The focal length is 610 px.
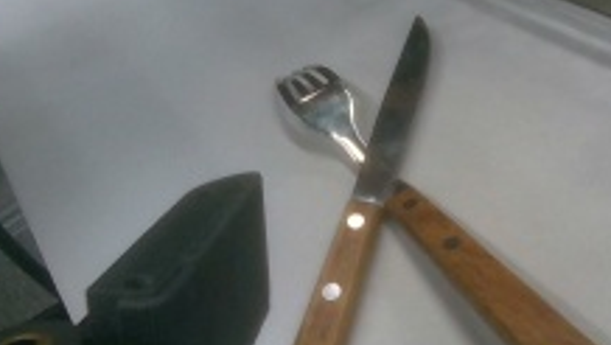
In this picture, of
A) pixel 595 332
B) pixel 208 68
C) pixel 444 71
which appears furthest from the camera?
pixel 208 68

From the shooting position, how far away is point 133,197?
27.2 cm

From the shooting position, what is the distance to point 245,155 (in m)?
0.266

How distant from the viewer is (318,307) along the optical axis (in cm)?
19.1

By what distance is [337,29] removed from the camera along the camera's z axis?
0.307 m

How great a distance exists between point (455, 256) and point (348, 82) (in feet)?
0.397

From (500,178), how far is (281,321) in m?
0.091

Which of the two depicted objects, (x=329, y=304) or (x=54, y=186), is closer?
(x=329, y=304)

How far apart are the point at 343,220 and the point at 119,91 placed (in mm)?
170

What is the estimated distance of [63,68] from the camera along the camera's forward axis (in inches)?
14.21

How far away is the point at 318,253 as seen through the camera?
0.219 m

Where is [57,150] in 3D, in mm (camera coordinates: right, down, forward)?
(-114, -11, 312)

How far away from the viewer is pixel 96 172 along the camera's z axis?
0.292 m

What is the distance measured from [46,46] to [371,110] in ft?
0.725

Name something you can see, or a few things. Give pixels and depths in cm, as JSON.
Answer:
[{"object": "wooden-handled fork", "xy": [483, 295], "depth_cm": 16.3}, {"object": "wooden-handled knife", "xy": [365, 211], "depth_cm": 21.1}]

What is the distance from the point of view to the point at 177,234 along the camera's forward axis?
8.4 cm

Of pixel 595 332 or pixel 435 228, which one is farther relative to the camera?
pixel 435 228

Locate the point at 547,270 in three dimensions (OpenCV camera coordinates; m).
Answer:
(0.077, 0.031, 0.183)
